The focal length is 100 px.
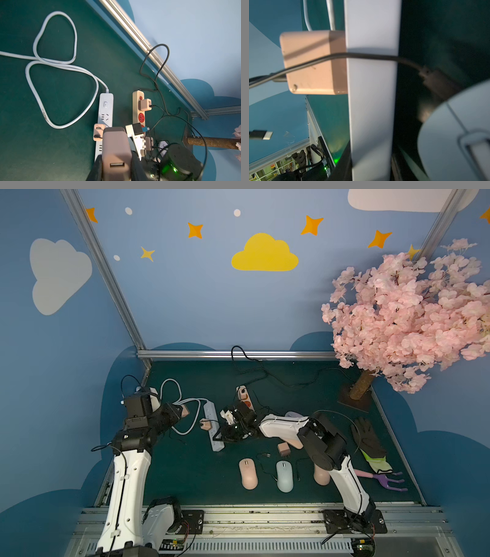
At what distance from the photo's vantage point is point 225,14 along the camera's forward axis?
0.370 metres

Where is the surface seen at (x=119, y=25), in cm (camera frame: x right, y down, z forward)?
(-0.6, -25.9, 45.5)

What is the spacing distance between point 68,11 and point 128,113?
1.301 feet

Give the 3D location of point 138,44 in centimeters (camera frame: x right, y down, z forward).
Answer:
(8.0, -18.9, 46.9)

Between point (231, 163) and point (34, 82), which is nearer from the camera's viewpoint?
point (34, 82)

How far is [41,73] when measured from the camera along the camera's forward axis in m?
0.255

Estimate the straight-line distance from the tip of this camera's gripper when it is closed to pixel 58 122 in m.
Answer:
0.224

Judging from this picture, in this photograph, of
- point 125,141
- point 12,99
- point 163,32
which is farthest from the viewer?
point 163,32

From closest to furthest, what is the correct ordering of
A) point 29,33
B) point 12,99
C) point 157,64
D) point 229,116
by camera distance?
point 12,99, point 29,33, point 157,64, point 229,116

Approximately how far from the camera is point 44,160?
0.698ft

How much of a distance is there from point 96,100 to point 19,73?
0.198m

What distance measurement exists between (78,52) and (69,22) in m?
0.099

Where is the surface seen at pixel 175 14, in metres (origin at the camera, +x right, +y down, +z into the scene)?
(0.200, -0.259, 0.401)

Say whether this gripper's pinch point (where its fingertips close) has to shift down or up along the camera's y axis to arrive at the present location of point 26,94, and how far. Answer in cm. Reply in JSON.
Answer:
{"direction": "up", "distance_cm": 4.8}

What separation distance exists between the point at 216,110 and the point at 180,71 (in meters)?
0.457

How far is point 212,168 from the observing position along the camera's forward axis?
0.634 metres

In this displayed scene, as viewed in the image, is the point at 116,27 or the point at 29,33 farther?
the point at 116,27

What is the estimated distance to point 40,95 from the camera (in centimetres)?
24.1

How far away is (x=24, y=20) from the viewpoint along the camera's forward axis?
0.859ft

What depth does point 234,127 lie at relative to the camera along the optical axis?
66.3cm

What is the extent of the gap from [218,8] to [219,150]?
29.58 inches

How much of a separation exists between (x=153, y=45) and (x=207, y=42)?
213 millimetres

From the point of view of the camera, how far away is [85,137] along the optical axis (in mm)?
281

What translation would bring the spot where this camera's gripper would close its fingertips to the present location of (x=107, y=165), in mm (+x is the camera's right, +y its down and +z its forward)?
(-5, -8, -23)

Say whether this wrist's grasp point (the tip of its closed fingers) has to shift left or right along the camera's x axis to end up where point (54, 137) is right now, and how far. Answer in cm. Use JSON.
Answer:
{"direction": "left", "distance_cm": 16.0}

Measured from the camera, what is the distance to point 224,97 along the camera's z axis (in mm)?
658

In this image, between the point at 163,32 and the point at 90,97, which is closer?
the point at 90,97
